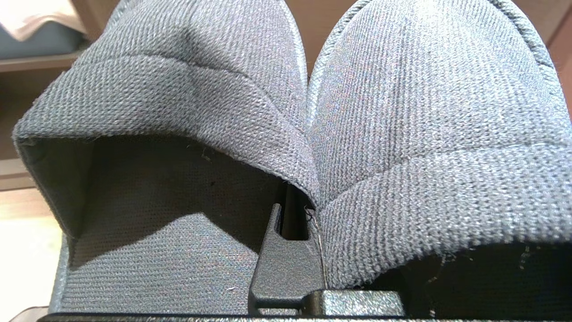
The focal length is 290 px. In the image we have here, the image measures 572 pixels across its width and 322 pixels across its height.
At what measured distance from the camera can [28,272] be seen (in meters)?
0.765

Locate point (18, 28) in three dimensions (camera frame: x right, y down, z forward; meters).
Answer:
(-0.598, -0.294, 0.635)

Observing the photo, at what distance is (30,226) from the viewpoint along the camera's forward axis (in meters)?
0.864

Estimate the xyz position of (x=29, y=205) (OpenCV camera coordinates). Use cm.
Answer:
(-82.8, 14.2, 91.3)

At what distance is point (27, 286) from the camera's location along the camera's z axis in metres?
0.739

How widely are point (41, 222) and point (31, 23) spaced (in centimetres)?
57.3

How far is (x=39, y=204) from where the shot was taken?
91.5 cm

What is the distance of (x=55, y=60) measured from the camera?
678mm

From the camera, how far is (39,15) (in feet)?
2.101

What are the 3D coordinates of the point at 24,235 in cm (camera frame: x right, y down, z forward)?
(-77.8, 21.9, 84.0)

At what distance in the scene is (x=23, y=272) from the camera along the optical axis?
0.766 metres

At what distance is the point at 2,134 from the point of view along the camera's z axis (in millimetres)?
1036

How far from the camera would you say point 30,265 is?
77.9cm
